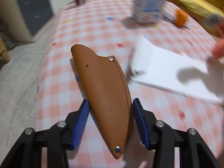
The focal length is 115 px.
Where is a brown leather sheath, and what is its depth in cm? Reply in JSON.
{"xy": [103, 96], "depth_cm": 11.8}
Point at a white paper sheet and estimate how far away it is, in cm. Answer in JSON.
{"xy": [172, 72], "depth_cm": 15.5}
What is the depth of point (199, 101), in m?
0.127
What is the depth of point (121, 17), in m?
0.243
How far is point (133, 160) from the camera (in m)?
0.093
